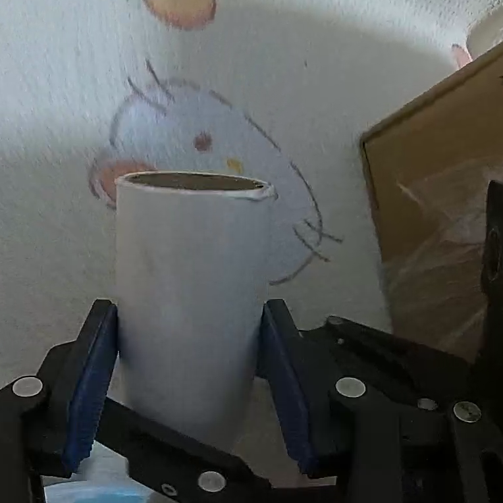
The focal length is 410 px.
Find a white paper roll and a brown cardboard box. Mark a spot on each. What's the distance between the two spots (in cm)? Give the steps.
White paper roll: at (189, 234), depth ~ 9.3 cm
Brown cardboard box: at (482, 120), depth ~ 16.0 cm
Offset in the image plane ~ 15.2 cm
Depth offset = 16.0 - 9.3 = 6.7 cm
Straight-line distance = sqrt(offset in the image plane**2 + depth offset**2) = sqrt(15.2**2 + 6.7**2) = 16.6 cm
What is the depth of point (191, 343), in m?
0.099
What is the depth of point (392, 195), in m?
0.227
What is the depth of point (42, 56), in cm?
18.7
